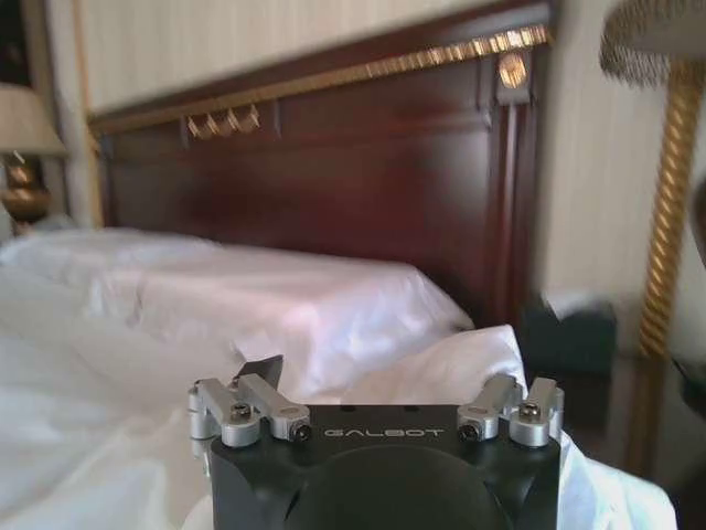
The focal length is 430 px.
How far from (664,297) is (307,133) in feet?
3.067

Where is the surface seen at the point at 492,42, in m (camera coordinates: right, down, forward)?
(0.292, -0.457, 0.868)

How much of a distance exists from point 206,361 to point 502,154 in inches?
27.64

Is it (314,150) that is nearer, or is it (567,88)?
(567,88)

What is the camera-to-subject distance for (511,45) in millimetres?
851

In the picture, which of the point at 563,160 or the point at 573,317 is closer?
the point at 573,317

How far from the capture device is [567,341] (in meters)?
0.833

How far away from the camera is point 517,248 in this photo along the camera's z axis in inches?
36.94

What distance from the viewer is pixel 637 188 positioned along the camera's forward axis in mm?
901

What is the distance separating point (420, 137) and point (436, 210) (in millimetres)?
172

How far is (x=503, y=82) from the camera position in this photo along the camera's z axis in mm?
872

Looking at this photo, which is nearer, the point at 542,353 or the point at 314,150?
the point at 542,353

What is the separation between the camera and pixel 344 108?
1123 mm

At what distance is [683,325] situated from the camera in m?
0.901

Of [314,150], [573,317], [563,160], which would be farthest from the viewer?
[314,150]

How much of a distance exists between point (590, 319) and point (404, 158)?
533 millimetres

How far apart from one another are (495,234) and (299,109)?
65.0 cm

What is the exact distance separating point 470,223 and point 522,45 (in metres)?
0.365

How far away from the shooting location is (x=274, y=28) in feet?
4.419

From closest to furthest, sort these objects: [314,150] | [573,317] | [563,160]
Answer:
[573,317] → [563,160] → [314,150]

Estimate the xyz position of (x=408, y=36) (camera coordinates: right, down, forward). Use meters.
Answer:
(0.137, -0.523, 0.973)

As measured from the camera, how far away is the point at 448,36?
2.994 ft

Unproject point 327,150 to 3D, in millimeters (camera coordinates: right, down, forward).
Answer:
(-57, -317, 1168)
